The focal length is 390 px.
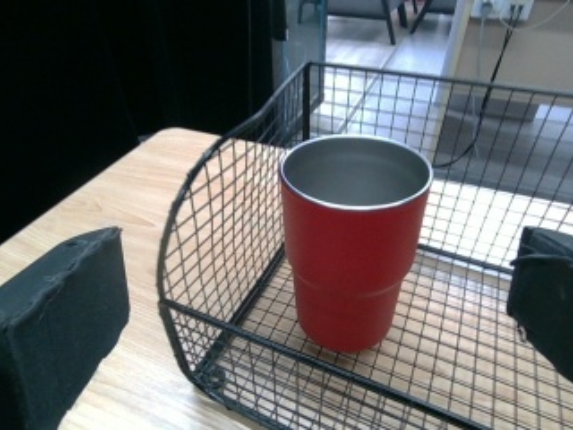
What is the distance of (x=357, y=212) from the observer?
18.6 centimetres

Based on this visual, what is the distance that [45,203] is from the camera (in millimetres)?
1176

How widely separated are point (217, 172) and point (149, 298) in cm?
21.4

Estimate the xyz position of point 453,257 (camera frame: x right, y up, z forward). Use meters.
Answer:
(0.155, -0.039, 0.359)

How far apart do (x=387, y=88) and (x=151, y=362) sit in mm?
2073

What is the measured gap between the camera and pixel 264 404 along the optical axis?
265mm

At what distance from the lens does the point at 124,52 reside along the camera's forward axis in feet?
4.193

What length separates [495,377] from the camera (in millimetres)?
273

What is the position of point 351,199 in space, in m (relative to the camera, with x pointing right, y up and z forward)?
(0.045, 0.010, 0.267)

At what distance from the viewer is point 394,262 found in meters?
0.213

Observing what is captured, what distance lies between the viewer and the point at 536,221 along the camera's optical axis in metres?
0.409

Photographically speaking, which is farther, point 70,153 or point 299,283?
point 70,153

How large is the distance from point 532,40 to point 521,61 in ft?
0.222

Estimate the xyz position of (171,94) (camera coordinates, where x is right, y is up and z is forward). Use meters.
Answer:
(-0.421, 0.441, 1.412)

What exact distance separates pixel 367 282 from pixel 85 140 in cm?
126.3

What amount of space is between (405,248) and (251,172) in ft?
1.081

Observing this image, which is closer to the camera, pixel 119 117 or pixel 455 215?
pixel 455 215

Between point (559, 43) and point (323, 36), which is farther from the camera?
point (323, 36)

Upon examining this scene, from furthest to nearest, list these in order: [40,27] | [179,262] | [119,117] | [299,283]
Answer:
[119,117] > [40,27] > [179,262] > [299,283]

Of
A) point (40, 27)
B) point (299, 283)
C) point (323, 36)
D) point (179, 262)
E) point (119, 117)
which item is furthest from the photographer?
point (323, 36)

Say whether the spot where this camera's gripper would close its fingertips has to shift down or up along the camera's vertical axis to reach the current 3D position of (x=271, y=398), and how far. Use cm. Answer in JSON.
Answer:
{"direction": "down", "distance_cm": 11.8}

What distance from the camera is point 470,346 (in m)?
0.291

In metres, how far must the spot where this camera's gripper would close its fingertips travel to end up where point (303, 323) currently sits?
0.175

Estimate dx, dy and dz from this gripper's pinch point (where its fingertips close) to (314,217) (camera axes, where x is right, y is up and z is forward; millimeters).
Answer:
(6, 7, 87)

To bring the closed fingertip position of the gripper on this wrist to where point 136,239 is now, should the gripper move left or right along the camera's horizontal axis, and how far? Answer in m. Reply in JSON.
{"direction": "left", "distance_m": 0.159}

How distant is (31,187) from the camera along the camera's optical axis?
3.683 feet

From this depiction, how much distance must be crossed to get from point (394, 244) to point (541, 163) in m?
1.718
